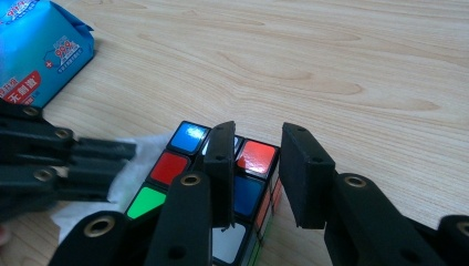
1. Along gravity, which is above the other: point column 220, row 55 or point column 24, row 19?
Point column 24, row 19.
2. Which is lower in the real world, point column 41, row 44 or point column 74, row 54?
Point column 74, row 54.
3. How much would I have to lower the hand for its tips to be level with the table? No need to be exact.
6 centimeters.
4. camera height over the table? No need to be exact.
15 centimeters.
